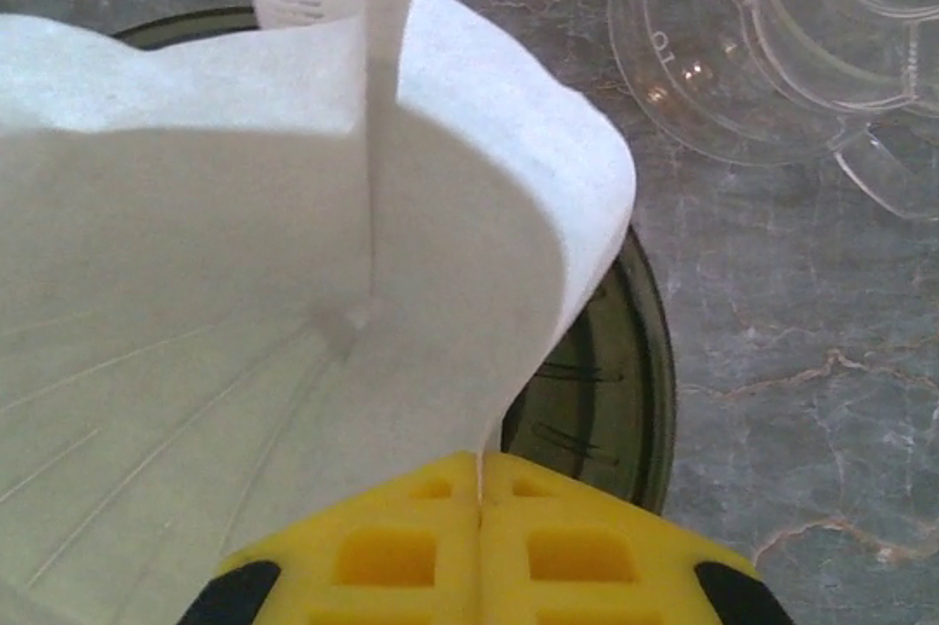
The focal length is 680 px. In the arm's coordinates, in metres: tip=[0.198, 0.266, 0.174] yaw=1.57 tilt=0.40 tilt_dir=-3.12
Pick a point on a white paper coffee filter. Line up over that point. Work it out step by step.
White paper coffee filter: pixel (236, 326)
Going straight down, the gripper lands at: (491, 304)
Offset right in the image ≈ -0.045 m
Offset up in the image ≈ 0.017 m (measured parallel to the ground, though from here the point appears below the landing spot)
Image right, in the arm's axes = (cos(yaw), sin(yaw)) = (cos(1.57), sin(1.57)) = (0.001, 1.000)
Image up, in the arm's axes = (-sin(yaw), cos(yaw)) = (-1.000, 0.001)
Move = offset right × image right + offset up × image up = -0.045 × (0.001, 1.000) + 0.017 × (-1.000, 0.001) = (-0.017, -0.045) m
Goal = tip + move = (0.198, 0.266) + (-0.017, -0.045) = (0.181, 0.221) m
Distance to move = √((-0.017)² + (-0.045)²) = 0.048 m
Already lined up (within 0.02 m)? 0.048 ≥ 0.02, so no
